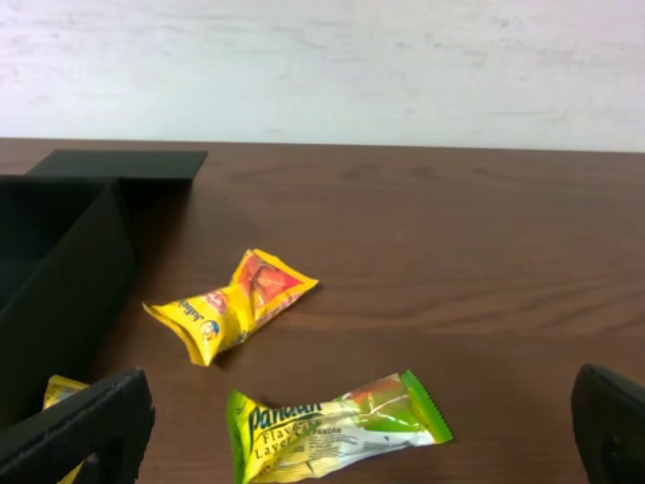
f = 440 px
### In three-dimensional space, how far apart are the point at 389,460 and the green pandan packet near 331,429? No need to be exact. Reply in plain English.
That's roughly 4 centimetres.

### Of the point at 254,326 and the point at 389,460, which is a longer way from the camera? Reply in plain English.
The point at 254,326.

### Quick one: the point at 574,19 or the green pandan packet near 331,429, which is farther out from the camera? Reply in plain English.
Probably the point at 574,19.

